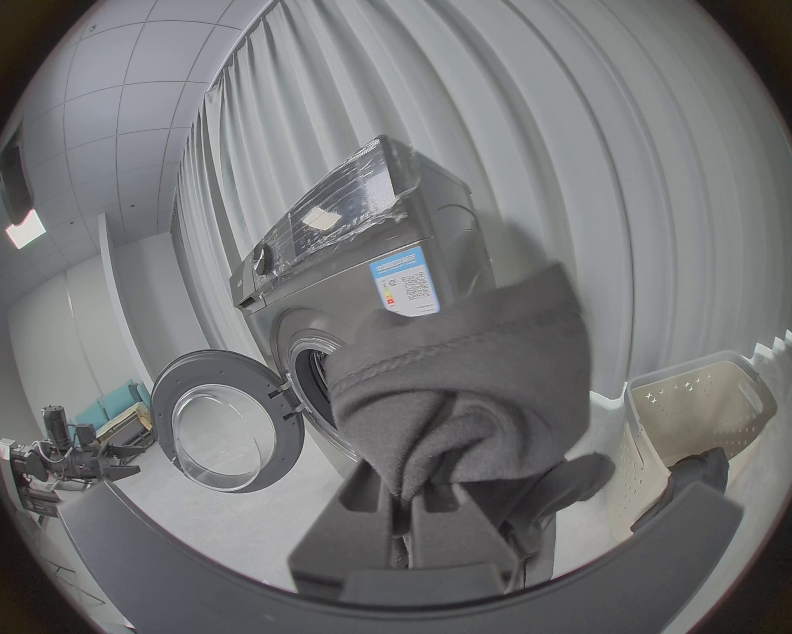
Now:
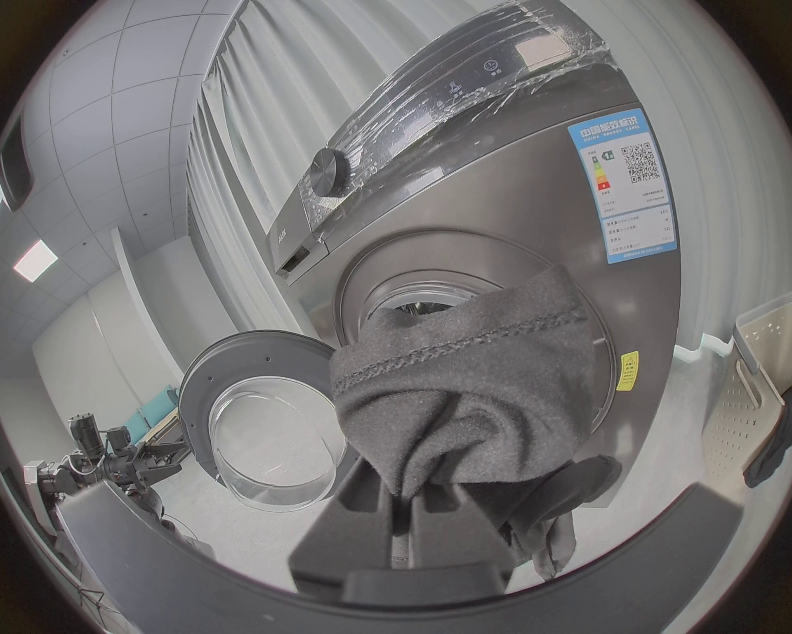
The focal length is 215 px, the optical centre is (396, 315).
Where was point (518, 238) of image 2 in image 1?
[351, 324]
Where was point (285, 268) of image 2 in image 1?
[241, 305]
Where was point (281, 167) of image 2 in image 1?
[261, 200]
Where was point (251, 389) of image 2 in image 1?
[206, 392]
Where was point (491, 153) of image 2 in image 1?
[333, 276]
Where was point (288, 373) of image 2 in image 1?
[235, 384]
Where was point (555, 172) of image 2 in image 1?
[363, 291]
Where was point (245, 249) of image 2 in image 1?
[219, 263]
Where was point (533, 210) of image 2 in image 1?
[355, 311]
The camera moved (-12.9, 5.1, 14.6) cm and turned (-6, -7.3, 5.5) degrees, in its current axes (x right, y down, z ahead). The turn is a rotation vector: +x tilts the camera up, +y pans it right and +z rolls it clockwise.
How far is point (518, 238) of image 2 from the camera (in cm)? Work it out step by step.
In image 1: (351, 324)
Lens distortion: too large to triangulate
Depth ≈ 16.2 cm
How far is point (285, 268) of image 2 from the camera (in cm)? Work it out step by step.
In image 1: (241, 305)
Lens distortion: too large to triangulate
Depth ≈ 40.0 cm
